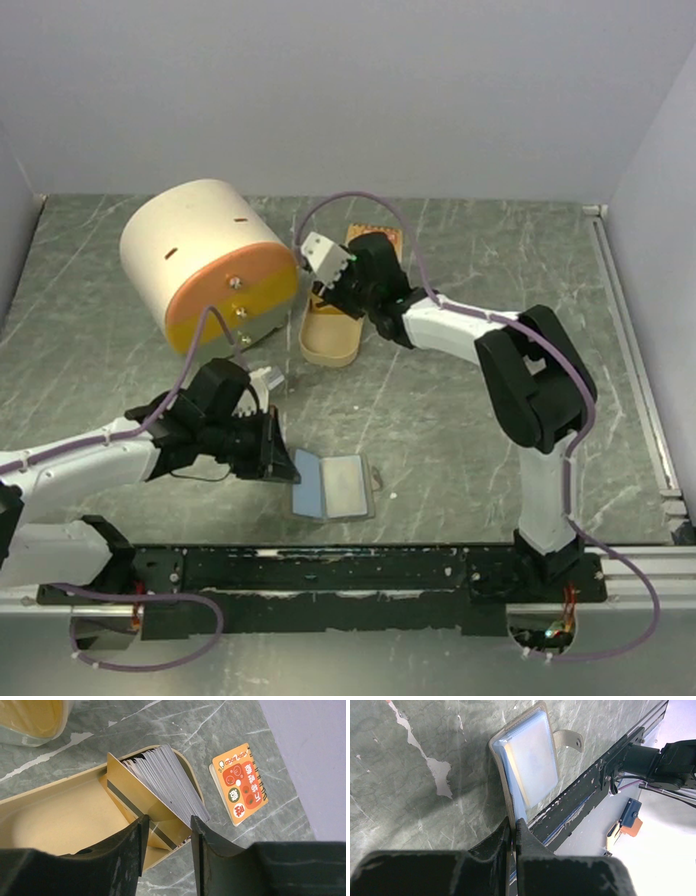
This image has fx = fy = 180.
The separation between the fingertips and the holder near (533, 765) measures 7.4 cm.
